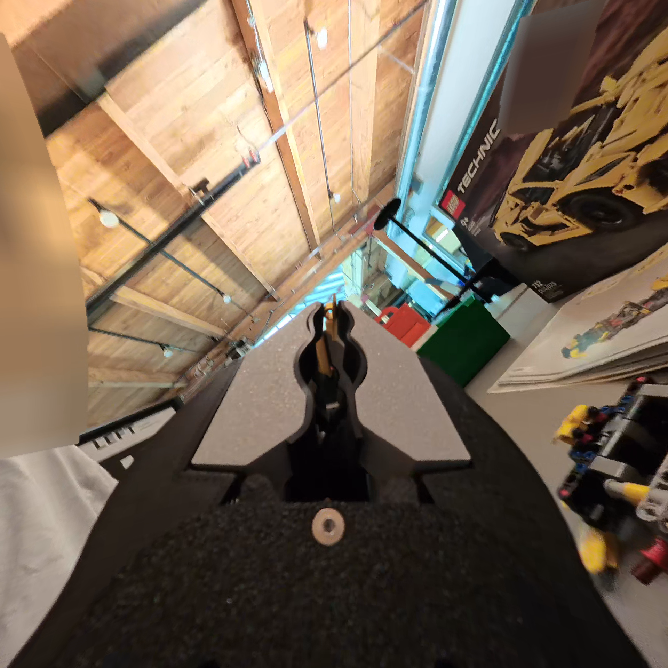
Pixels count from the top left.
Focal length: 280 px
The depth of the point at (632, 417) is 0.13 m.
In this image, the depth of the point at (186, 191) is roughly 2.62 m.
Of the point at (73, 105) and the point at (111, 331), the camera is closer to the point at (73, 105).
Looking through the camera, the point at (286, 518) is about 0.05 m away.
Looking through the camera, the point at (119, 5) is about 1.31 m away.
The point at (270, 163) lies at roughly 3.46 m from the camera.
The estimated distance from the point at (119, 5) to the point at (632, 417) is 2.28 m.
